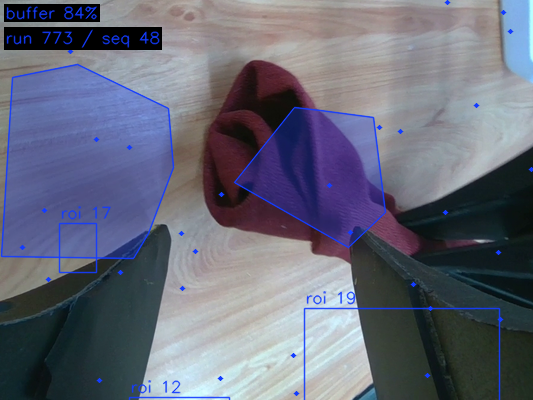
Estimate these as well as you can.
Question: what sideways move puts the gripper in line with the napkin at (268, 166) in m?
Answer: Right 0.003 meters

